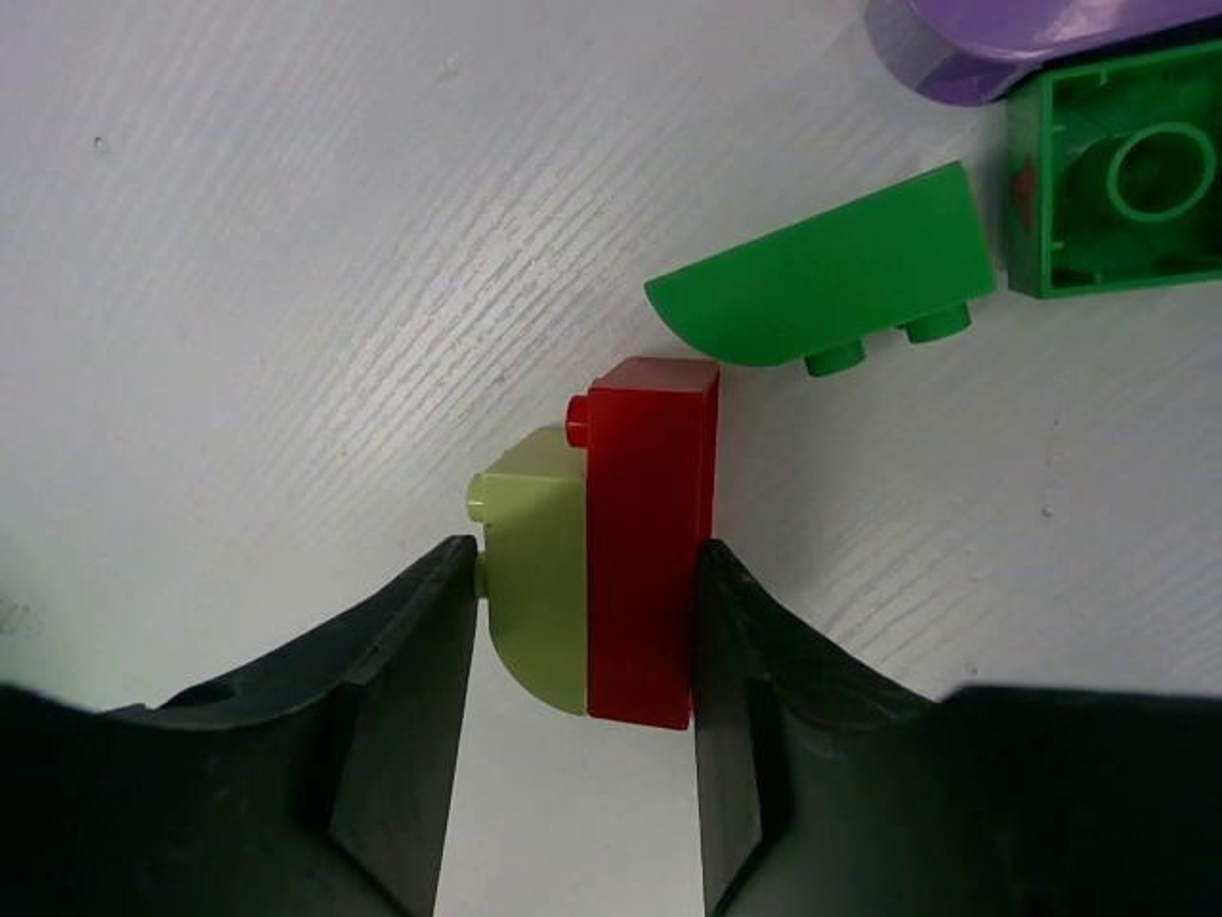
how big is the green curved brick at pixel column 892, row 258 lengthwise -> around 1.7 inches
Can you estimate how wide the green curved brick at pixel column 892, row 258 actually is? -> around 0.9 inches
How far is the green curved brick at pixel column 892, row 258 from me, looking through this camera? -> around 4.2 inches
